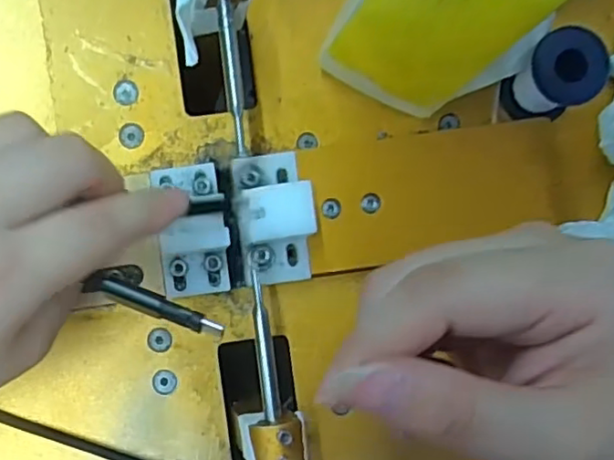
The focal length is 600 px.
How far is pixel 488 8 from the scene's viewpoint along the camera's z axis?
21.0 cm

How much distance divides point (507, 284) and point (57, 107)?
7.28 inches

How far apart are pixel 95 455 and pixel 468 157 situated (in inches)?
7.80

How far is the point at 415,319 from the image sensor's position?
155 mm

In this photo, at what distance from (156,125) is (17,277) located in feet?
0.394

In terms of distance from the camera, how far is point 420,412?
0.146 m

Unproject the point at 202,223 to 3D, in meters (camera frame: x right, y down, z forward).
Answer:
(-0.041, -0.002, 0.236)

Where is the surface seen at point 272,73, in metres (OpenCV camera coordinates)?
(-0.017, -0.063, 0.273)

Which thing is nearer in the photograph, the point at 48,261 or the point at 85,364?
the point at 48,261

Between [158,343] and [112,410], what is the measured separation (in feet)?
0.112

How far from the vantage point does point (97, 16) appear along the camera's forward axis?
0.258 metres

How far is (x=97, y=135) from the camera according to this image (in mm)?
248

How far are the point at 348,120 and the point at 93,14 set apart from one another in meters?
0.115

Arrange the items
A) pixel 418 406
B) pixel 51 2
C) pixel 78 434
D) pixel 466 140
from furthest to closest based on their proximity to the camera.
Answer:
pixel 466 140 > pixel 51 2 > pixel 78 434 > pixel 418 406

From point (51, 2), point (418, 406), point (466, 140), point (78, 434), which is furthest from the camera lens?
point (466, 140)

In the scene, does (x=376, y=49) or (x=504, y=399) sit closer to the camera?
(x=504, y=399)

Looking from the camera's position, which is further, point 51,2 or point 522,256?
point 51,2

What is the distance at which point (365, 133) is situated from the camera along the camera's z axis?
27.7cm

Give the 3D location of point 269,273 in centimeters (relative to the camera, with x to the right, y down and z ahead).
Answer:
(-1.6, 1.8, 24.4)

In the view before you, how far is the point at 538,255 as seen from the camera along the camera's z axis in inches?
6.43

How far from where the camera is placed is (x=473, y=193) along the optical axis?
0.277 metres

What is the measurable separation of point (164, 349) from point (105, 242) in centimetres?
8.0

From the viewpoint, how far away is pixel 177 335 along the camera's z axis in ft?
0.799
